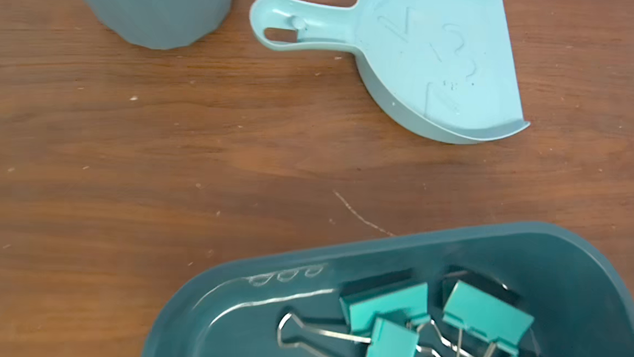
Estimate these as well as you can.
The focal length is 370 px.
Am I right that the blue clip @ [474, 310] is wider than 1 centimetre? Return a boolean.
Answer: true
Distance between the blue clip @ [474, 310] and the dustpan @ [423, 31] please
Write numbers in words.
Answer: nineteen centimetres
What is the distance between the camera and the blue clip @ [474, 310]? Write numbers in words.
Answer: twenty-three centimetres
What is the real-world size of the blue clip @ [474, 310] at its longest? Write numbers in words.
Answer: five centimetres
